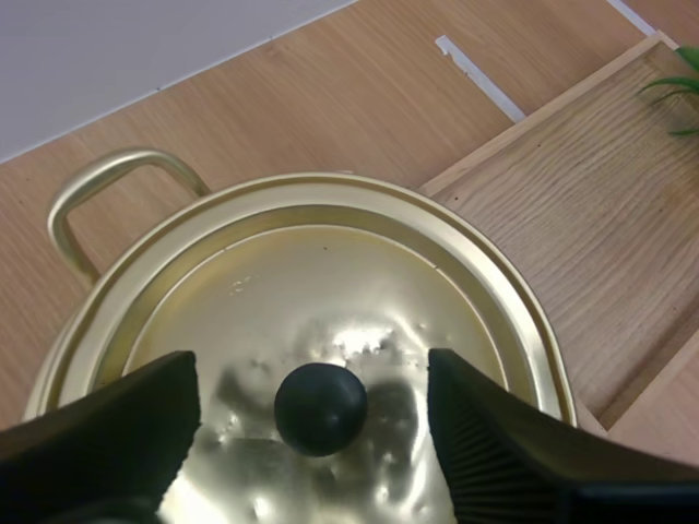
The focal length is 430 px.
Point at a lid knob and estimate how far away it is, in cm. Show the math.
Pixel: (321, 407)
Endpoints: (321, 362), (321, 456)
Size in the image = 456 - 362 = 94 px
True size ≈ 2.7 cm
Depth = focal length * true size / size in the image = 430 * 2.7 / 94 = 12.4 cm
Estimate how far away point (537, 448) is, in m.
0.063
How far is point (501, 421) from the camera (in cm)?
7.4
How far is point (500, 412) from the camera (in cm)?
7.7
